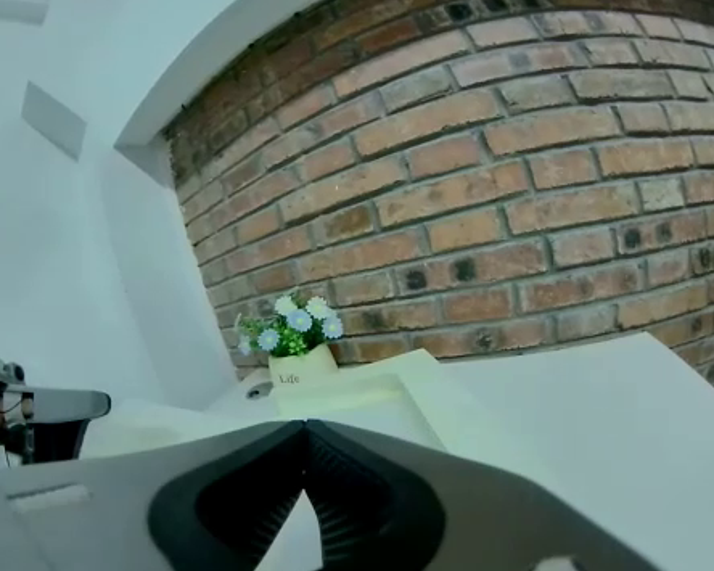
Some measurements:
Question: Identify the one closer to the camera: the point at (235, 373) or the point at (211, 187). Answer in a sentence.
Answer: It's the point at (211, 187).

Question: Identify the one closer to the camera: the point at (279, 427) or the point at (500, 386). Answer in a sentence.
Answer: It's the point at (279, 427).

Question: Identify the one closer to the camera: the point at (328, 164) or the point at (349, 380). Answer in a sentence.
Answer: It's the point at (349, 380).

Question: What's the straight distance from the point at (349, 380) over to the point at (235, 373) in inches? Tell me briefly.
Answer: Approximately 17.0 inches.

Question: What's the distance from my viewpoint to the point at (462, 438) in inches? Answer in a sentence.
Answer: The camera is 7.0 inches from the point at (462, 438).

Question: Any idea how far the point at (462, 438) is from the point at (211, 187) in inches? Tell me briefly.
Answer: Roughly 24.7 inches.

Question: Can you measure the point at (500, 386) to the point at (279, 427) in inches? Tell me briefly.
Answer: Around 13.1 inches.

